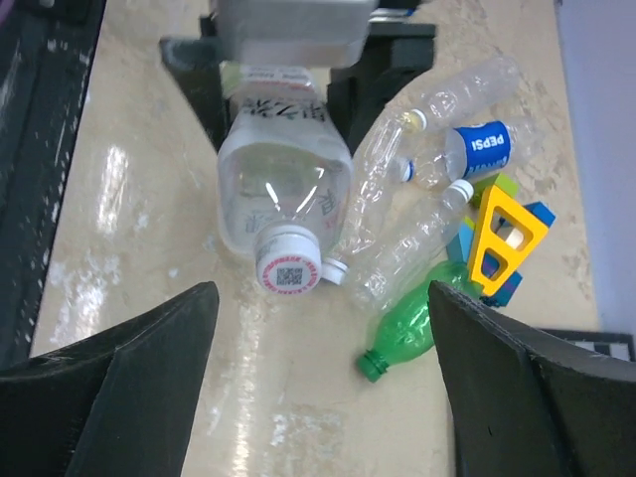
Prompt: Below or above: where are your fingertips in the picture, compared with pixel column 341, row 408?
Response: Above.

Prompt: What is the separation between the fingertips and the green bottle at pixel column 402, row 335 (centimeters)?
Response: 28.0 centimeters.

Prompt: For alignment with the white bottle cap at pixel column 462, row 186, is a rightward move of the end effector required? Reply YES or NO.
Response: YES.

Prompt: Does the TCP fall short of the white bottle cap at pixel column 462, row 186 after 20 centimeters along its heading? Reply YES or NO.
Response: YES.

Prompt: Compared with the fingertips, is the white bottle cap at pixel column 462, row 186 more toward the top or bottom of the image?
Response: Top.

